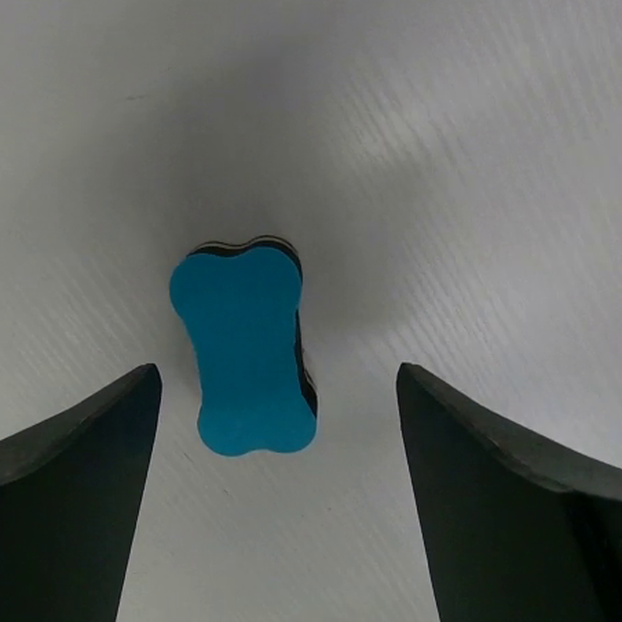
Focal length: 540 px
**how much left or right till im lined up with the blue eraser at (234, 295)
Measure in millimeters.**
Left: 13 mm

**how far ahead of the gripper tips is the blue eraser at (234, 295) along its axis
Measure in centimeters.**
Around 2.9 cm

